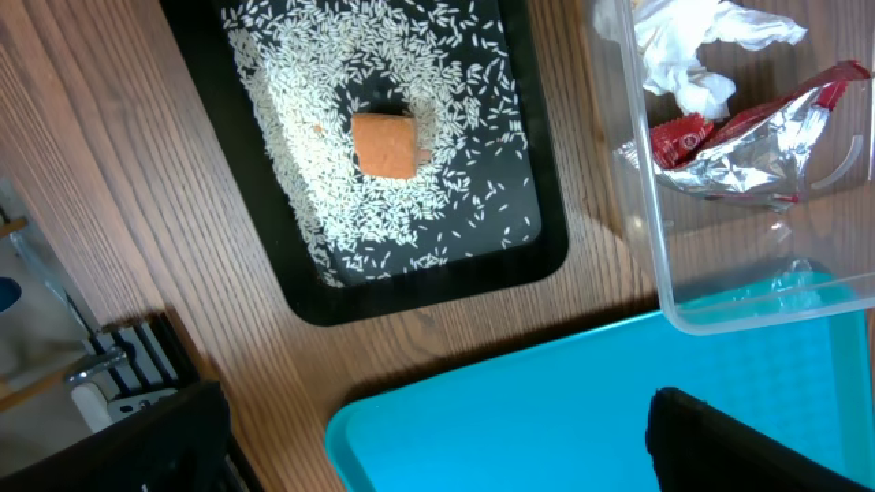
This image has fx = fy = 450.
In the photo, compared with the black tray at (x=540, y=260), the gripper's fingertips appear lower.
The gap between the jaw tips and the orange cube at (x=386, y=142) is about 0.200 m.
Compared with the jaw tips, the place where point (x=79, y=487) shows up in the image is lower.
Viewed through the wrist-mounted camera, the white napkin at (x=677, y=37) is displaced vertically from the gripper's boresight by 0.070 m up.
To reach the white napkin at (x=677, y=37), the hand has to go right.
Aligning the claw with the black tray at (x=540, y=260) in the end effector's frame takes 0.068 m to the right and 0.066 m down.
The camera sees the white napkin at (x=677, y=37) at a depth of 0.223 m.
